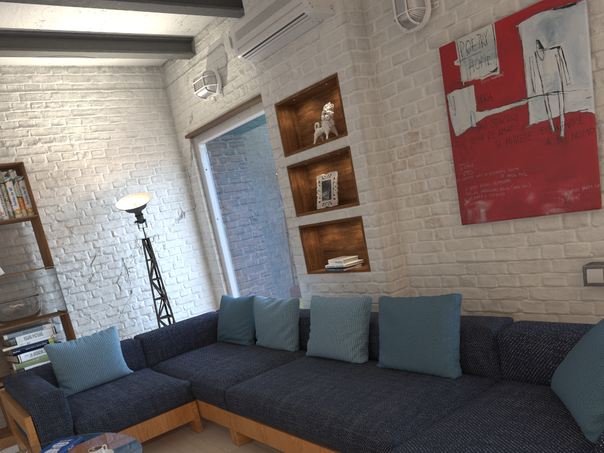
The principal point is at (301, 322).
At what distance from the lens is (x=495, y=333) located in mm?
2520

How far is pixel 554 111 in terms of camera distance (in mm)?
2388

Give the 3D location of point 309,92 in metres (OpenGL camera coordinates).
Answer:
(0.05, 1.55, -3.47)

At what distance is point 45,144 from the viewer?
4.57 metres

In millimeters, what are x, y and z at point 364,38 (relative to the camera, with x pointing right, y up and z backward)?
(375, 1713, -3099)

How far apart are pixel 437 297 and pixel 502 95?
1049 millimetres

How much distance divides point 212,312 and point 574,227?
3017 mm

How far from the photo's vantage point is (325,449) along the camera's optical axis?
2510 mm

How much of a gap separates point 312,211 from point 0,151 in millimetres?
2786

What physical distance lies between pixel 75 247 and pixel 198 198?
1312 mm

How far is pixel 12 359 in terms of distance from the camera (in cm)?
425

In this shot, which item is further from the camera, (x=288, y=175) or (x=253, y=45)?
(x=288, y=175)

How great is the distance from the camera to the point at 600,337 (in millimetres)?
1968

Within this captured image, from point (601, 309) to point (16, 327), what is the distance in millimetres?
4435

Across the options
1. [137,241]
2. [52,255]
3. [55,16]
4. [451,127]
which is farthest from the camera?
[137,241]

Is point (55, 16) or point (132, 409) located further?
point (55, 16)

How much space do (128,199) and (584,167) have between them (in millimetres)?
3775

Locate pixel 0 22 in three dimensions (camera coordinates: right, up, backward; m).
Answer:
(-2.10, 2.09, -3.59)

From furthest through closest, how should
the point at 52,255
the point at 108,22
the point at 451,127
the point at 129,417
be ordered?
the point at 52,255
the point at 108,22
the point at 129,417
the point at 451,127

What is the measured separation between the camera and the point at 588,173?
7.71 feet

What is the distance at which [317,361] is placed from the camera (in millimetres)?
3280

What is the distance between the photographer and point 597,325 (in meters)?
2.07

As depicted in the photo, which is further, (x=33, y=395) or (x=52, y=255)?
(x=52, y=255)
